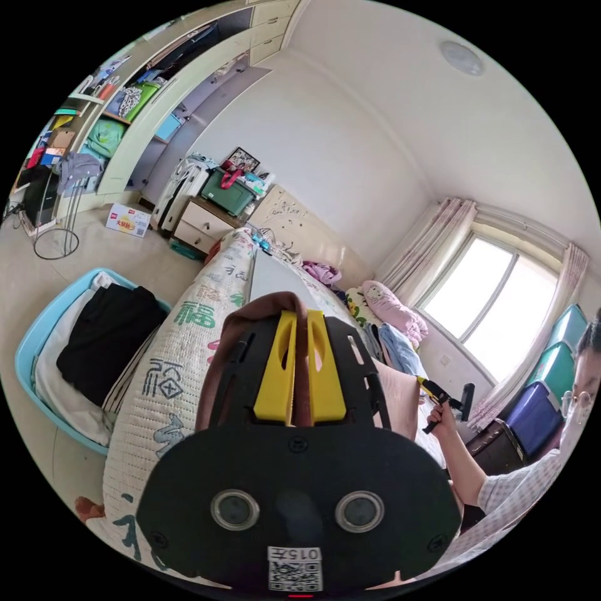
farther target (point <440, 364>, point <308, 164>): point <308, 164>
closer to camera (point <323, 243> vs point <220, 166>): point <220, 166>
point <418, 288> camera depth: 6.7 feet
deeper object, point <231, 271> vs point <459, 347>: point <459, 347>
